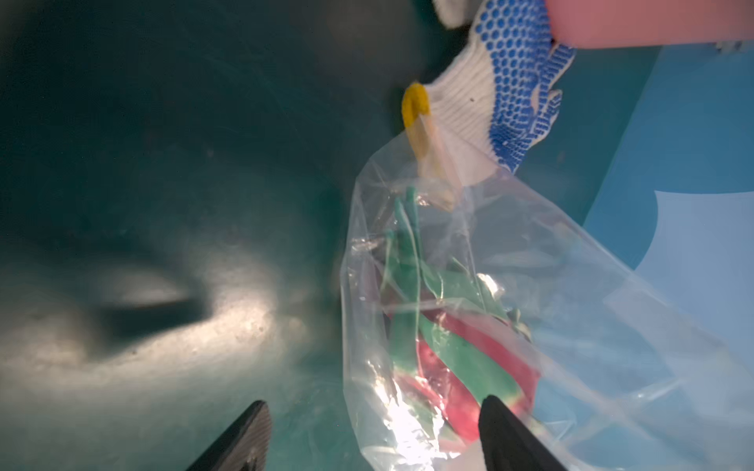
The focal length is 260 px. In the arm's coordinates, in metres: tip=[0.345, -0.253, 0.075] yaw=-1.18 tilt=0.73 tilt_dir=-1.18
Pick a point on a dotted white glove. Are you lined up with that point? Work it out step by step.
Dotted white glove: pixel (502, 94)
Spot straight below the gripper: (295, 312)
Error right in the image: about 0.116 m
Error up in the image: about 0.093 m
Image right, in the arm's axes = (cos(yaw), sin(yaw)) = (cos(-1.18), sin(-1.18)) = (0.381, -0.925)
Image up, in the arm's axes = (-sin(yaw), cos(yaw)) = (0.925, 0.381)
Move = error right * image right + error up * image up = 0.116 * (0.381, -0.925) + 0.093 * (0.925, 0.381) = (0.130, -0.072) m
Target = tip + move = (0.345, -0.253) + (0.130, -0.072) = (0.475, -0.325) m
Length of the move = sqrt(0.130^2 + (-0.072)^2) = 0.149 m
Lined up (within 0.02 m)? 0.149 >= 0.02, so no
